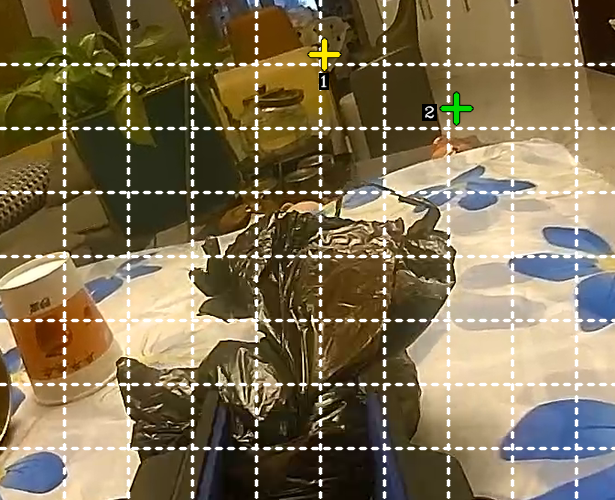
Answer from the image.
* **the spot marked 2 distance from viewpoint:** 3.38 m
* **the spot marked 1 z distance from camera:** 3.30 m
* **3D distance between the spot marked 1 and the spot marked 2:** 0.88 m
